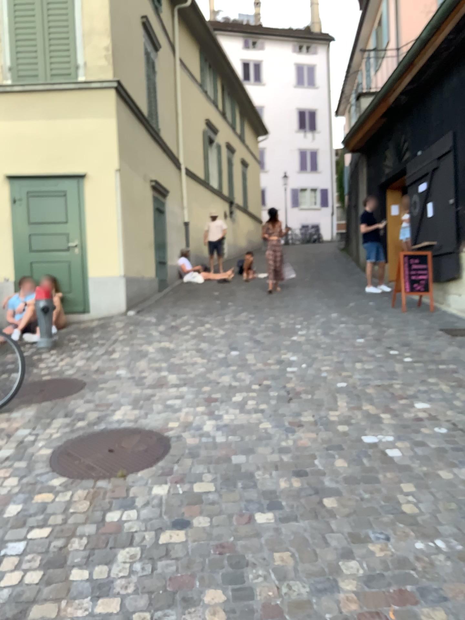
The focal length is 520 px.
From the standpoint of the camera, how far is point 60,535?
2.38 meters

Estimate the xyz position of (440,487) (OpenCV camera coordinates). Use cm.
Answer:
(109, 96, 273)

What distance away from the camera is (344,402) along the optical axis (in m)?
4.00

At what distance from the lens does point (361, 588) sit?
6.51ft

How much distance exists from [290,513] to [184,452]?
89 cm

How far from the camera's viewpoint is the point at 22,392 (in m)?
4.38

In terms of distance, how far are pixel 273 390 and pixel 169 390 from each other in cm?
88

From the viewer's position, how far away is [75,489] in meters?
2.80

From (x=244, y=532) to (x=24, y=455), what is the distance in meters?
1.59

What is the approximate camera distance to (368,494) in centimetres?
268

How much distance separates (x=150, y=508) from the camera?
2.58 m

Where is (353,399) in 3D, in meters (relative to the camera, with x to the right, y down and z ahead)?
(0.94, 0.74, 4.05)

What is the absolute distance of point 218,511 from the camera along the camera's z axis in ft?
8.34

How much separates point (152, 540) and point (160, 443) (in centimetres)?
104

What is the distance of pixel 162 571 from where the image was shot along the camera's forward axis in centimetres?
212

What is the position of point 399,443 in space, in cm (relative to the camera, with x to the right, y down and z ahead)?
(105, 87, 326)

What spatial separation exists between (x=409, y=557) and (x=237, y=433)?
1478 mm
